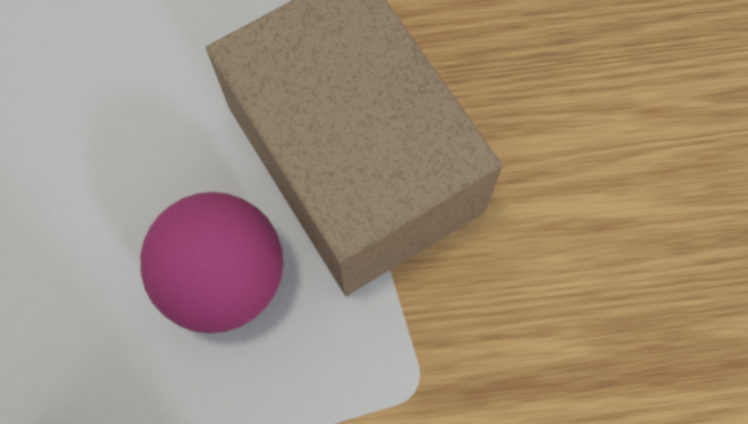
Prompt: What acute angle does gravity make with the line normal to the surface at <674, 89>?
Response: 0°

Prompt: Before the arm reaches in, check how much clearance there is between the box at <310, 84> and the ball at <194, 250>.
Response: 0.9 cm

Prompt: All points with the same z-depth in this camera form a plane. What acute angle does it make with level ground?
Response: 18°

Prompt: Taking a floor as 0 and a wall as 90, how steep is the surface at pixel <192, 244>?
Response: 8°

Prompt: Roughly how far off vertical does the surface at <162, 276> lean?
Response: 51°

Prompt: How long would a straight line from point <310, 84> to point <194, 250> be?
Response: 5.5 cm

